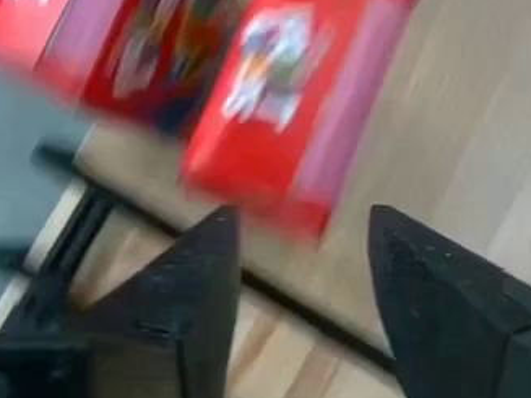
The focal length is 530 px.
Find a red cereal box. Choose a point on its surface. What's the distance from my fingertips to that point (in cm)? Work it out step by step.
Where the fingertips would meet: pixel (306, 227), depth ≈ 11.0 cm
Red cereal box: pixel (270, 153), depth ≈ 12.9 cm
Forward = object depth − fingertip depth = 12.9 − 11.0 = 1.9 cm
Right of the fingertips ≈ -0.7 cm
Down from the fingertips ≈ -1.5 cm
Distance = √(forward² + right² + down²) = √(1.9² + (-0.7)² + (-1.5)²) = 2.5 cm
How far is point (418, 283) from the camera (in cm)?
8.0
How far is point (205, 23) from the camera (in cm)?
20.5
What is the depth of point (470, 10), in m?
0.25
